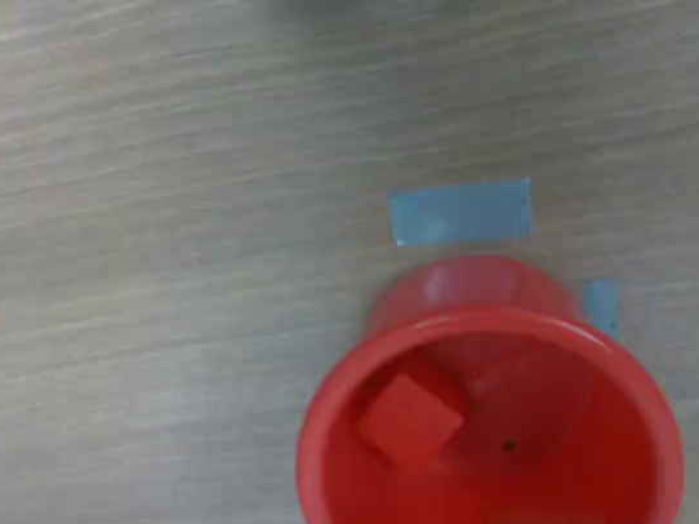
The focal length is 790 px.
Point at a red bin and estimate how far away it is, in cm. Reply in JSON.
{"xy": [486, 347], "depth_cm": 25.8}
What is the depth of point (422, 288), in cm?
22.1
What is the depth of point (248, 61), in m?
0.23
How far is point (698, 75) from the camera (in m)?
0.23
